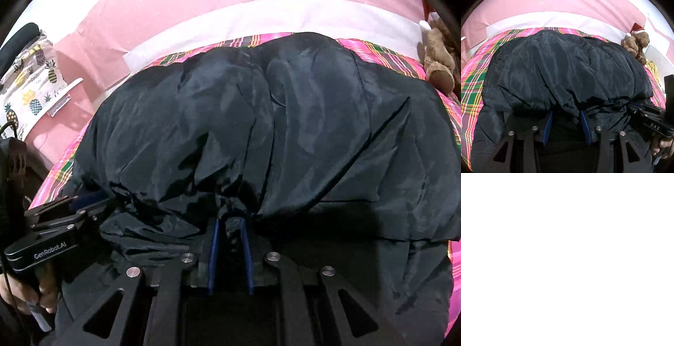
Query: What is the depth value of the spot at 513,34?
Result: 34.3 cm
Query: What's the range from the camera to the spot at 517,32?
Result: 37.4 cm
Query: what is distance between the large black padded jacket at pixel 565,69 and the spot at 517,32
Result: 56.5 cm
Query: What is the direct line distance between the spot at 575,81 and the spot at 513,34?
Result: 54.8 cm
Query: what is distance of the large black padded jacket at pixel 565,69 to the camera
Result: 10.9 cm
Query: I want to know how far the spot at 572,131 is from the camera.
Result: 10.6 cm
